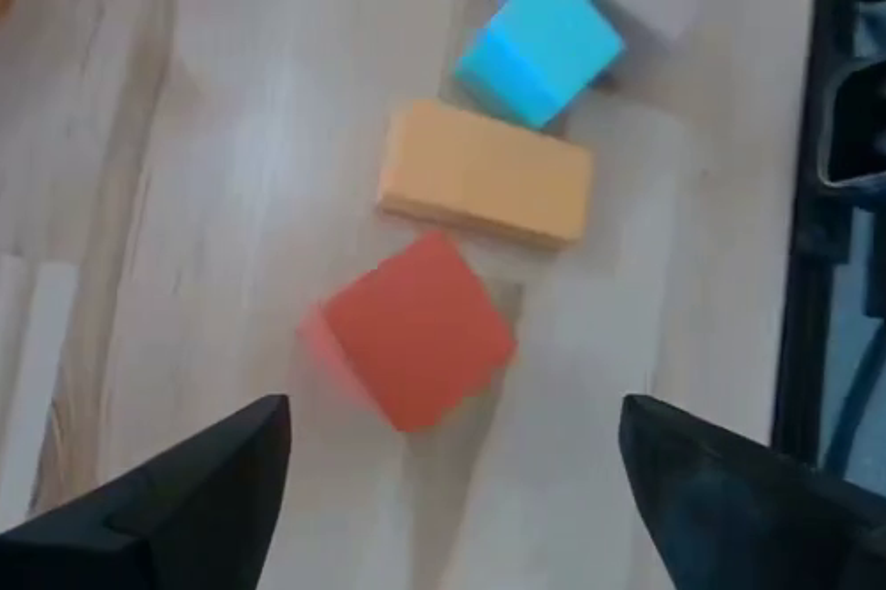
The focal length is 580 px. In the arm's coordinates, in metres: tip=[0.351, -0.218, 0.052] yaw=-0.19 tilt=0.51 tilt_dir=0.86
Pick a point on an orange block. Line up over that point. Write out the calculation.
Orange block: at (486, 172)
Where the gripper would land: (391, 406)
Gap right in the picture ≈ 0.023 m
Gap up in the picture ≈ 0.065 m
Picture right, in the arm's axes = (cos(yaw), sin(yaw)) = (cos(-0.19), sin(-0.19)) = (0.982, -0.189)
Picture up, in the arm's axes = (-sin(yaw), cos(yaw)) = (0.189, 0.982)
Move = gap right × picture right + gap up × picture up = 0.023 × (0.982, -0.189) + 0.065 × (0.189, 0.982) = (0.035, 0.059) m
New position = tip + move = (0.351, -0.218) + (0.035, 0.059) = (0.386, -0.159) m
Distance to move = √(0.035² + 0.059²) = 0.069 m
Lined up already (within 0.02 m)? 0.069 ≥ 0.02, so no
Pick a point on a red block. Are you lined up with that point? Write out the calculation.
Red block: at (415, 332)
Where the gripper would land: (391, 406)
Gap right in the picture ≈ -0.009 m, after correcting for the viewing angle (in raw pixels, the point is right of the landing spot)
Gap up in the picture ≈ 0.017 m
Picture right, in the arm's axes = (cos(yaw), sin(yaw)) = (cos(-0.19), sin(-0.19)) = (0.982, -0.189)
Picture up, in the arm's axes = (-sin(yaw), cos(yaw)) = (0.189, 0.982)
Move = gap right × picture right + gap up × picture up = -0.009 × (0.982, -0.189) + 0.017 × (0.189, 0.982) = (-0.006, 0.018) m
New position = tip + move = (0.351, -0.218) + (-0.006, 0.018) = (0.345, -0.200) m
Distance to move = √((-0.006)² + 0.018²) = 0.019 m
Lined up (within 0.02 m)? 0.019 < 0.02, so yes
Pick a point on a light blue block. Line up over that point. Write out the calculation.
Light blue block: at (537, 52)
Where the gripper would land: (391, 406)
Gap right in the picture ≈ 0.031 m
Gap up in the picture ≈ 0.093 m
Picture right, in the arm's axes = (cos(yaw), sin(yaw)) = (cos(-0.19), sin(-0.19)) = (0.982, -0.189)
Picture up, in the arm's axes = (-sin(yaw), cos(yaw)) = (0.189, 0.982)
Move = gap right × picture right + gap up × picture up = 0.031 × (0.982, -0.189) + 0.093 × (0.189, 0.982) = (0.048, 0.085) m
New position = tip + move = (0.351, -0.218) + (0.048, 0.085) = (0.399, -0.133) m
Distance to move = √(0.048² + 0.085²) = 0.098 m
Lined up already (within 0.02 m)? 0.098 ≥ 0.02, so no
